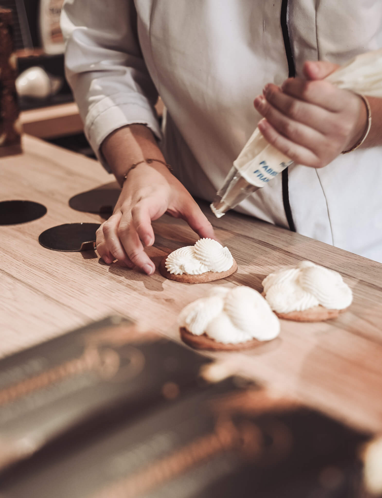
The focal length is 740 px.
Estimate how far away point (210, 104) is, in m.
0.79
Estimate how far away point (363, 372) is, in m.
0.58
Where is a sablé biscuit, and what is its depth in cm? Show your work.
Location: (214, 343)
Endpoints: (181, 338), (263, 343)
Apparent size = sqrt((263 - 181)^2 + (343 - 338)^2) = 82 px
True size: about 6.7 cm
Distance = focal length * true size / apparent size = 740 * 6.7 / 82 = 60.5 cm
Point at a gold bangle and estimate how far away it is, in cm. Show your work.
Location: (367, 128)
Endpoints: (351, 152), (368, 100)
Apparent size = sqrt((368 - 351)^2 + (152 - 100)^2) = 55 px
True size: about 4.9 cm
Distance = focal length * true size / apparent size = 740 * 4.9 / 55 = 65.9 cm
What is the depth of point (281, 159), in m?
0.64
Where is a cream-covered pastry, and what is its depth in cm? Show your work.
Location: (231, 315)
Endpoints: (180, 313), (278, 318)
Apparent size = sqrt((278 - 180)^2 + (318 - 313)^2) = 98 px
True size: about 8.1 cm
Distance = focal length * true size / apparent size = 740 * 8.1 / 98 = 61.2 cm
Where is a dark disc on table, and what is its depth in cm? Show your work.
Location: (68, 236)
Endpoints: (39, 242), (98, 227)
Apparent size = sqrt((98 - 39)^2 + (242 - 227)^2) = 61 px
True size: about 6.6 cm
Distance = focal length * true size / apparent size = 740 * 6.6 / 61 = 80.1 cm
